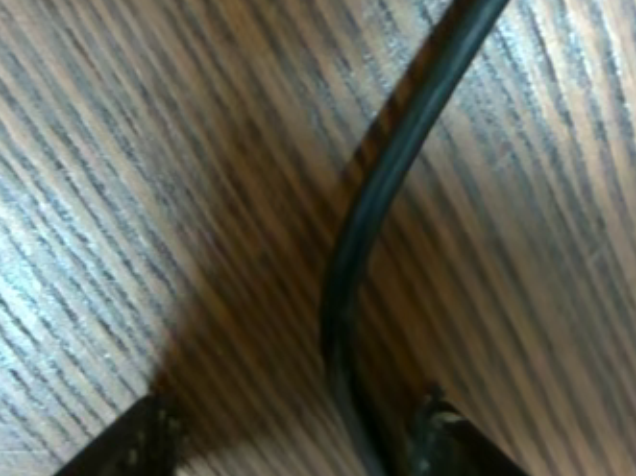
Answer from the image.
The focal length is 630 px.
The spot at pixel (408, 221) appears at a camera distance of 0.087 m.
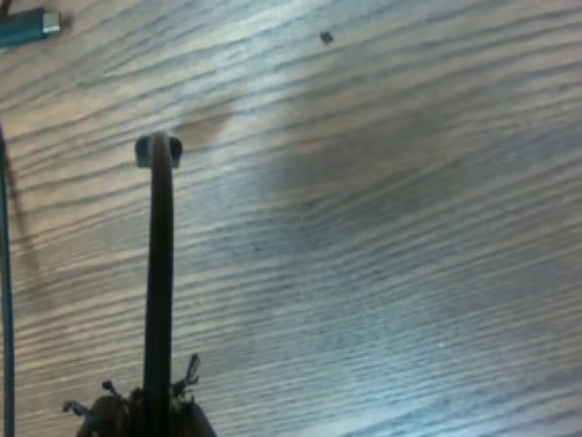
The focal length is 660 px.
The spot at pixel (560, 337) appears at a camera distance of 0.266 m.
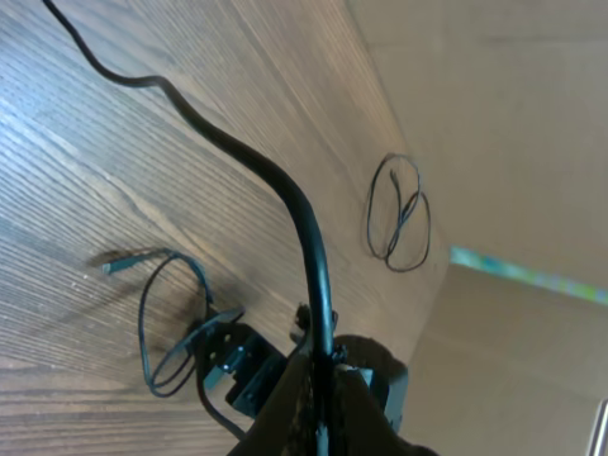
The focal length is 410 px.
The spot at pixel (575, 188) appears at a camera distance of 0.657 m.
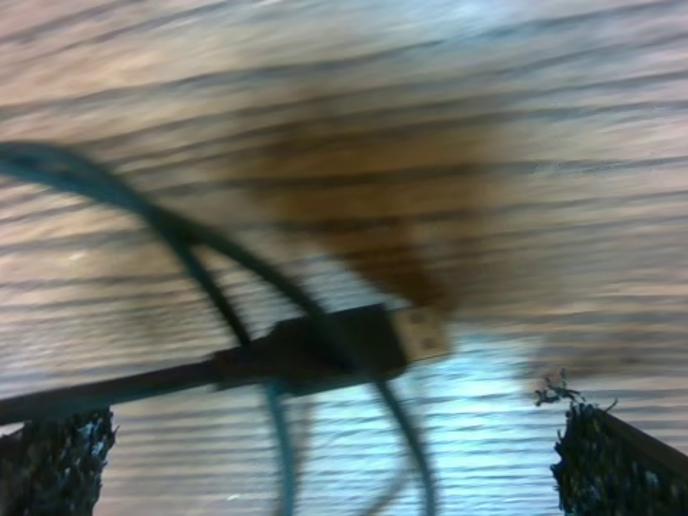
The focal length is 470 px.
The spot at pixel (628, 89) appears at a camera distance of 0.087 m.
